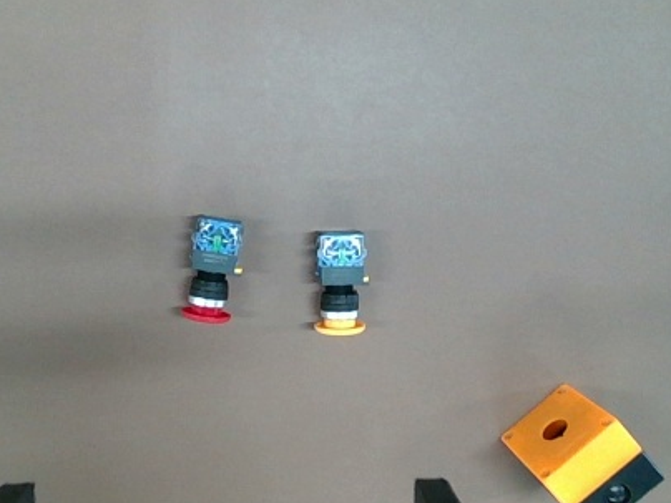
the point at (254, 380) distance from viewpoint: 50.7 cm.
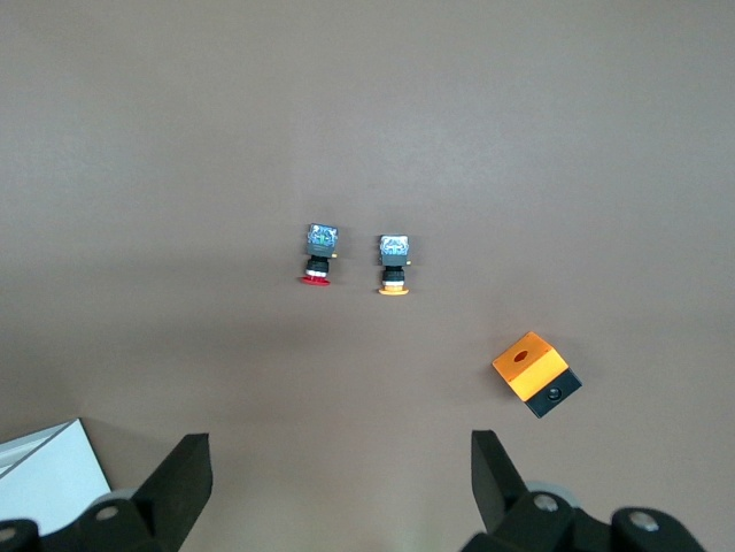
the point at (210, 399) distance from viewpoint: 62.2 cm.
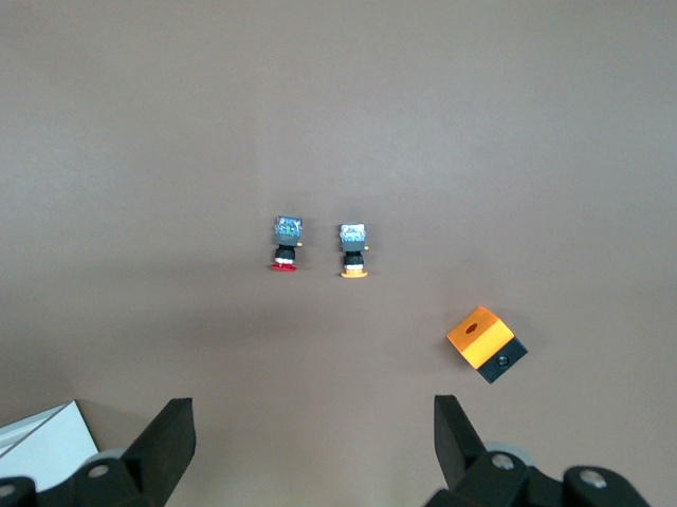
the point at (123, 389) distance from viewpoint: 63.2 cm.
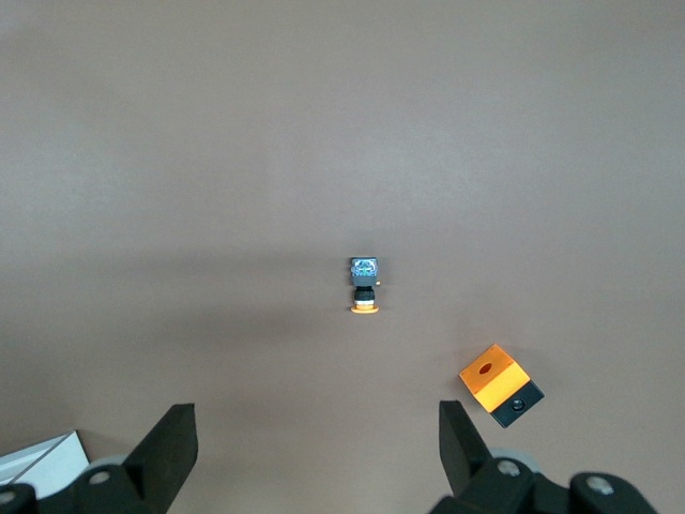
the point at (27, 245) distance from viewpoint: 59.2 cm.
